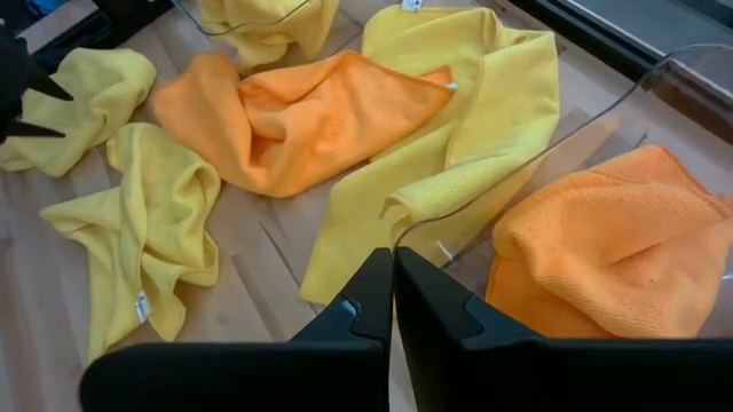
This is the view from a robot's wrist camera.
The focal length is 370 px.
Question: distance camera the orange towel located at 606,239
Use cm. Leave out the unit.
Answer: 24.4

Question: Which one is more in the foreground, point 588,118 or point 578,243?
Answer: point 578,243

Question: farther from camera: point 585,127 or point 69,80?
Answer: point 69,80

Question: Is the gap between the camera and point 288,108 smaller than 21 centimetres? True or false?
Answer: False.

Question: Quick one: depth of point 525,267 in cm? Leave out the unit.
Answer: 24.6

